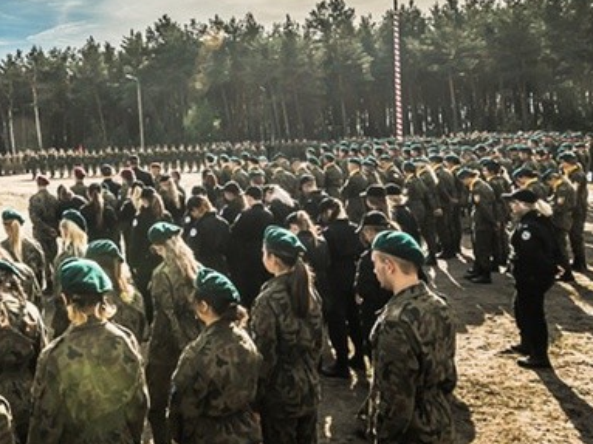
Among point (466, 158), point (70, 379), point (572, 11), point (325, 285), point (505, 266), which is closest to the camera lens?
point (70, 379)

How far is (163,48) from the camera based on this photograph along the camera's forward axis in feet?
216

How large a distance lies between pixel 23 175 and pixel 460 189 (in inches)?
1498

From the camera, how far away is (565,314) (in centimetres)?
1118

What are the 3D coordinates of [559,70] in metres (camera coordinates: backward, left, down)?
(-59.66, -25.38, -15.36)

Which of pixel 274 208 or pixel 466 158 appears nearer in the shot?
pixel 274 208

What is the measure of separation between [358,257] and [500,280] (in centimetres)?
637

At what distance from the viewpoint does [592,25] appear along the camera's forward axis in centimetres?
5913

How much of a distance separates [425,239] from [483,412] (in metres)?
7.83

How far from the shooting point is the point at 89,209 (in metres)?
11.1

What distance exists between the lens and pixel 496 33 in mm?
58766

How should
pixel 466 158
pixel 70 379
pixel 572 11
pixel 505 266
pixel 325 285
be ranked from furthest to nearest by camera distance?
pixel 572 11
pixel 466 158
pixel 505 266
pixel 325 285
pixel 70 379

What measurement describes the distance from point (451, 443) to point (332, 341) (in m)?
4.52

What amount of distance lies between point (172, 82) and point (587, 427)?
215 feet

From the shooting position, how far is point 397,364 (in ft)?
13.0

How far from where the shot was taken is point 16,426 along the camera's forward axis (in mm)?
4199

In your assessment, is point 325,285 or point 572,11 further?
point 572,11

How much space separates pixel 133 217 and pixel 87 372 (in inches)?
290

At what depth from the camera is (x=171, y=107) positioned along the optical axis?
73159 mm

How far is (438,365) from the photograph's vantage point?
13.4 ft

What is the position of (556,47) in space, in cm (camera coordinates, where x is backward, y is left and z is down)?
(-5919, -2505, -1760)

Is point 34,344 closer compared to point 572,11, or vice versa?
point 34,344

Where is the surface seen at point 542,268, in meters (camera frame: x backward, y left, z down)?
(-8.49, -3.23, 0.56)
